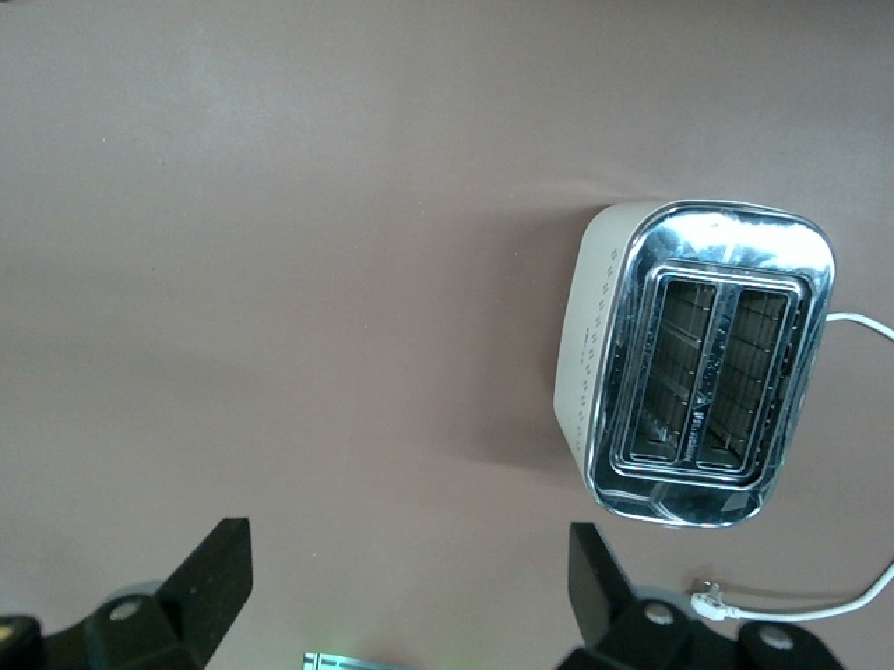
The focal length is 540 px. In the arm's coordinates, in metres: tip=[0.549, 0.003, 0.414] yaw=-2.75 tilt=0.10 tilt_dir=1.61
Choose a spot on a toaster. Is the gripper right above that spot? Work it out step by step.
Toaster: at (696, 310)
Where the gripper would land: (449, 311)
Error right in the picture ≈ 0.194 m
Error up in the picture ≈ 0.025 m
Picture right, in the arm's axes = (cos(yaw), sin(yaw)) = (cos(-2.75), sin(-2.75)) = (-0.924, -0.382)
Picture up, in the arm's axes = (-sin(yaw), cos(yaw)) = (0.382, -0.924)
Move = error right × picture right + error up × picture up = 0.194 × (-0.924, -0.382) + 0.025 × (0.382, -0.924) = (-0.170, -0.097) m
Goal = tip + move = (0.549, 0.003) + (-0.170, -0.097) = (0.379, -0.094) m
Length of the move = √((-0.170)² + (-0.097)²) = 0.196 m
Lined up (within 0.02 m)? 0.196 ≥ 0.02, so no
